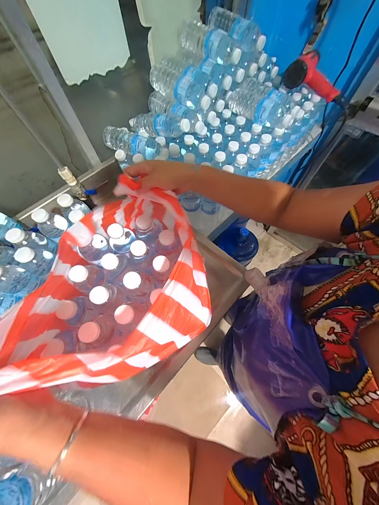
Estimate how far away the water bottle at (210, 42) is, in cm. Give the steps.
Endpoints: (180, 29), (241, 55)
Physical size ≈ 19.9 cm
Size in the image = √((241 - 180)² + (55 - 29)²) = 66 px
Focal length ≈ 180 px
Distance from the camera = focal length × physical size / size in the image = 180 × 19.9 / 66 = 54.3 cm
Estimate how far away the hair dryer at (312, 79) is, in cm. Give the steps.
Endpoints: (302, 54), (329, 102)
Physical size ≈ 18.8 cm
Size in the image = √((329 - 302)² + (102 - 54)²) = 55 px
Distance from the camera = focal length × physical size / size in the image = 180 × 18.8 / 55 = 61.5 cm
